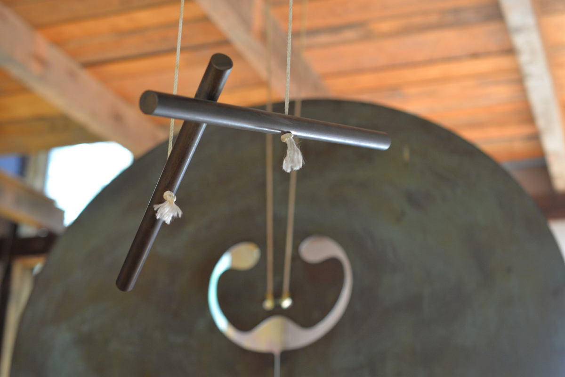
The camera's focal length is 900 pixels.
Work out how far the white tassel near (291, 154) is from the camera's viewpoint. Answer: 80.0 centimeters
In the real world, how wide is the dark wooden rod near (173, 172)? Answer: 1.8 centimeters
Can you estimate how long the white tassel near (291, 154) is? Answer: 3.3 centimeters
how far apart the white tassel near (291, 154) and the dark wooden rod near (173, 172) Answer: 10.9 centimeters
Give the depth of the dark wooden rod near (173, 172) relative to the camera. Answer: 81.7 centimeters
